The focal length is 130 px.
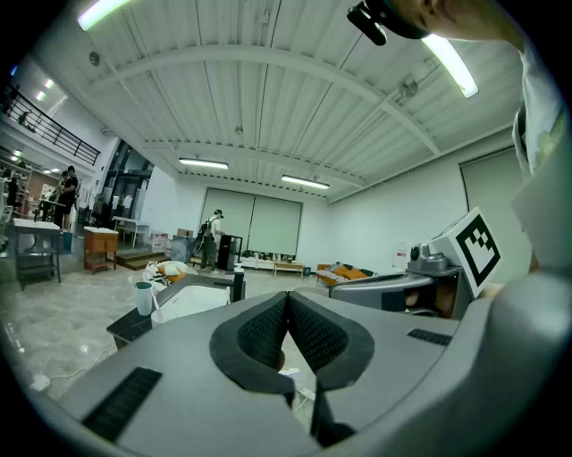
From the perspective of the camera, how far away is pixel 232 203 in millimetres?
4549

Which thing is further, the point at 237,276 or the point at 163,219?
the point at 163,219

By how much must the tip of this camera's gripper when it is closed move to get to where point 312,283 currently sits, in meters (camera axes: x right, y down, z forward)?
(0.757, 1.570, 3.587)

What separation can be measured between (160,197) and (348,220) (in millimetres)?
6476

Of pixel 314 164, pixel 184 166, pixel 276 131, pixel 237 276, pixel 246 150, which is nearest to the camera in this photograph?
pixel 237 276

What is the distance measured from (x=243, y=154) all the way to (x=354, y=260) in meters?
3.835

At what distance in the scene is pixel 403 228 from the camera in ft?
7.288

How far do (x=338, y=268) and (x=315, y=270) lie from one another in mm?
1299

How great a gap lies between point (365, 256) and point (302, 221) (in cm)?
249.1

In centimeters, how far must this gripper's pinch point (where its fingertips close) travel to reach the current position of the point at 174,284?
98.3

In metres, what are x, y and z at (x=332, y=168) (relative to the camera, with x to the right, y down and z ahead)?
(1.106, -1.417, 3.000)

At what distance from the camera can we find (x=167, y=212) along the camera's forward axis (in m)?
3.830

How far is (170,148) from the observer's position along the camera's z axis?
2.460 m

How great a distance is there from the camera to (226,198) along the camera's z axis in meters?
4.517

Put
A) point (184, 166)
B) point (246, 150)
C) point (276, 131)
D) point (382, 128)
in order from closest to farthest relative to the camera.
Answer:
point (382, 128)
point (276, 131)
point (246, 150)
point (184, 166)

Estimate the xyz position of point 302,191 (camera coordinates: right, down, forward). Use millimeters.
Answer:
(626, -1342, 4942)

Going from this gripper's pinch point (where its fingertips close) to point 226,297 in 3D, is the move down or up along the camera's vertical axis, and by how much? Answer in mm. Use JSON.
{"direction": "down", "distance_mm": 406}

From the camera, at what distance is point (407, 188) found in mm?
2163

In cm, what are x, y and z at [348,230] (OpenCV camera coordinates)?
(191.3, 10.8, 394.1)

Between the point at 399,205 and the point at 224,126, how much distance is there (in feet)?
12.333

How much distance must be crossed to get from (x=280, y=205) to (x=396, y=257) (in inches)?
151.85

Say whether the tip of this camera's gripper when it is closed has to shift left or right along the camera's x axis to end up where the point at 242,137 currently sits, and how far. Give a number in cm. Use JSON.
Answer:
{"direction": "left", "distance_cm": 83.5}

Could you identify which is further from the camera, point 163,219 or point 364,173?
point 163,219

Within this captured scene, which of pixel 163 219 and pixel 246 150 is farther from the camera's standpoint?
pixel 163 219

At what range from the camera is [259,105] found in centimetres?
153.3

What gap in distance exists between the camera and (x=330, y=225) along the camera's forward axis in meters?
5.001

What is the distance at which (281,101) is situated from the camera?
4.740ft
